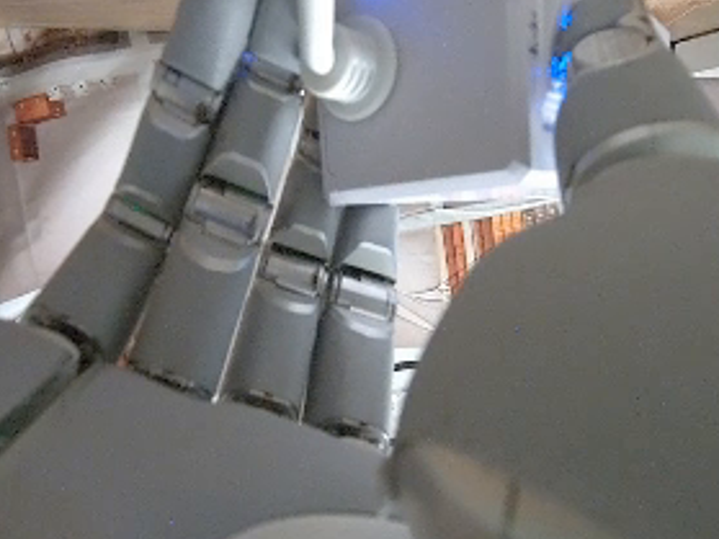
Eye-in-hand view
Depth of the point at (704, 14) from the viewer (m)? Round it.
Approximately 0.70 m.
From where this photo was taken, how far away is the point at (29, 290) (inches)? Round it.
Roughly 21 in from the viewpoint.
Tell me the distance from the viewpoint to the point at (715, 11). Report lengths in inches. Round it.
Maybe 27 in.
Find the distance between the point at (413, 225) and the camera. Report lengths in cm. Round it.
I'd estimate 70 cm.
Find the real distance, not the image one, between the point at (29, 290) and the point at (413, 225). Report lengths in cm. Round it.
Around 43 cm, point to point.
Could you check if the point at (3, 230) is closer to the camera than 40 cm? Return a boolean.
False
